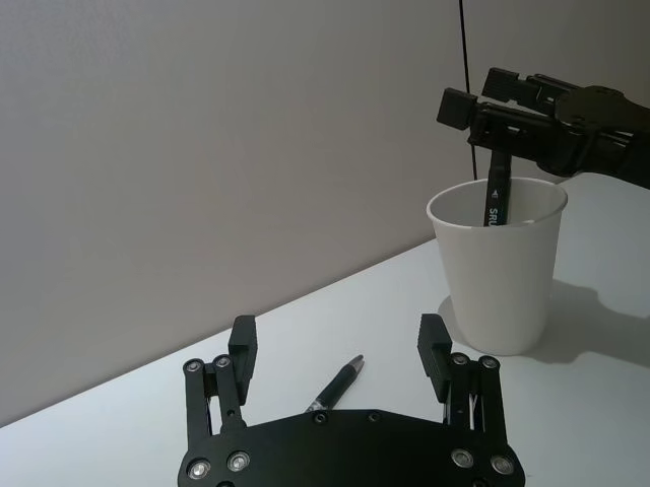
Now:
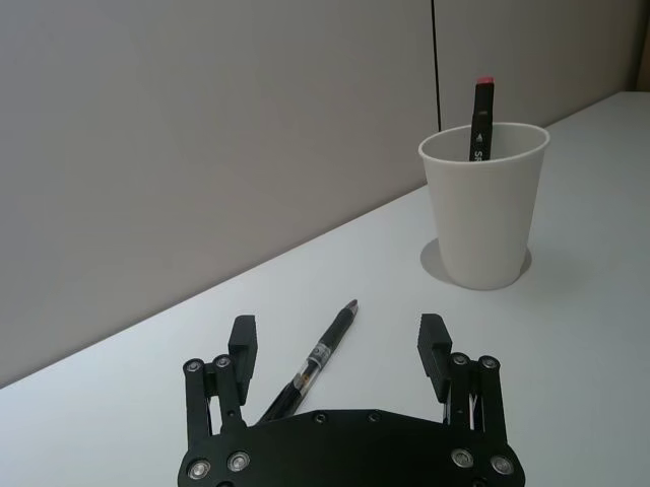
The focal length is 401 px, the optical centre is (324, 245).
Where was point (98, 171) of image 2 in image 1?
[126, 221]
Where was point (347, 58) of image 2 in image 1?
[371, 106]
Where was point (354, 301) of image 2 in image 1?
[360, 357]
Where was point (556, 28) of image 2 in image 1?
[608, 63]
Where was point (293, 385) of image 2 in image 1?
hidden
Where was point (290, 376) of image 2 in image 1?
hidden
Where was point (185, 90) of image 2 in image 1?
[208, 145]
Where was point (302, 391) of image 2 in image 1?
hidden
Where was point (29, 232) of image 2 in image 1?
[65, 275]
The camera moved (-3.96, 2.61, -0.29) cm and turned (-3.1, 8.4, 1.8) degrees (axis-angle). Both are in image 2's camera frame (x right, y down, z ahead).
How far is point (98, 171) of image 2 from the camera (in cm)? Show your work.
In image 1: (126, 221)
Lens distortion: small
With the camera's turn undone = (126, 221) rotated by (3.1, -8.4, -1.8) degrees = (44, 204)
Disparity in x = 44 − 98 = -54 px
Pixels from centre = 44 − 324 = -280 px
Depth = (focal length × move right − pixels from centre × move ahead) / disparity = (401 × (-3.96) − (-280) × (-0.29)) / (-54) = (-1587.96 − 81.2) / (-54) = -1669.16 / (-54) = 30.9 cm
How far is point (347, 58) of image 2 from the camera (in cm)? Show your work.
In image 1: (371, 106)
Lens distortion: small
With the camera's turn undone = (371, 106) rotated by (3.1, -8.4, -1.8) degrees = (308, 82)
Disparity in x = 308 − 347 = -39 px
Pixels from centre = 308 − 324 = -16 px
Depth = (focal length × move right − pixels from centre × move ahead) / disparity = (401 × (-3.96) − (-16) × (-0.29)) / (-39) = (-1587.96 − 4.64) / (-39) = -1592.6 / (-39) = 40.8 cm
